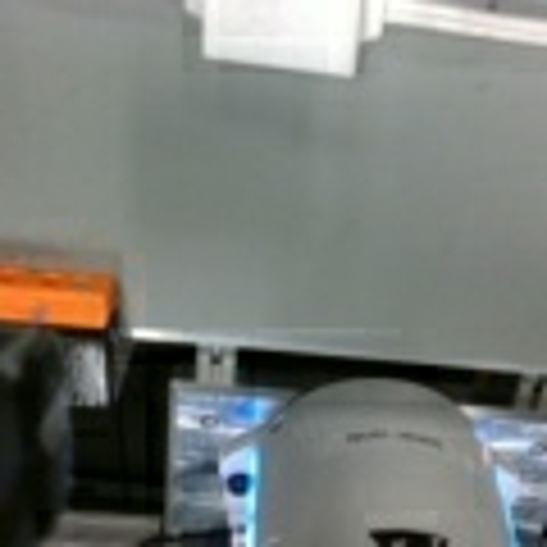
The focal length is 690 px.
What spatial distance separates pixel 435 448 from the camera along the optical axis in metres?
0.367

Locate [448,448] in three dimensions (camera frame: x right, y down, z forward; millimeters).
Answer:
(82, 83, 373)

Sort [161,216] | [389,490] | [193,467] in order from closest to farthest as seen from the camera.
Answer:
1. [161,216]
2. [389,490]
3. [193,467]

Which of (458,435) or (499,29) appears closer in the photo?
(499,29)

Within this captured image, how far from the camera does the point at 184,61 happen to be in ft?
0.723

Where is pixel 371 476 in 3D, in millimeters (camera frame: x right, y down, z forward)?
(38, 91, 348)

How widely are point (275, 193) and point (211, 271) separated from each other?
39 millimetres

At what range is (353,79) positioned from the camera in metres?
0.223

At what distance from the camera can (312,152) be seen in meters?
0.234

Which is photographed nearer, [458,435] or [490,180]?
[490,180]

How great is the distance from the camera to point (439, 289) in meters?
0.260

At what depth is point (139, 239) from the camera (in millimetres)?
250

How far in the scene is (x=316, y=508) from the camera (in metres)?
0.344

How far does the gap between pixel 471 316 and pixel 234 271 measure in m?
0.092

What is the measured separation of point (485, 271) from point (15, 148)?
170 mm

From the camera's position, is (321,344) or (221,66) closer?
(221,66)

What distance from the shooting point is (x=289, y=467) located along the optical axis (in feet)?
1.223

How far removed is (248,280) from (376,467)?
0.476 feet

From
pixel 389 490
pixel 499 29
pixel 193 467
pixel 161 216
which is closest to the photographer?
pixel 499 29

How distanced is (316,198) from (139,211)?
0.063 m

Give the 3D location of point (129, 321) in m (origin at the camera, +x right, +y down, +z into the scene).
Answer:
(-0.064, 0.010, 0.266)

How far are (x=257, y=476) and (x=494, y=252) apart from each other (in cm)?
20.6

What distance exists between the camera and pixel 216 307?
0.263 m
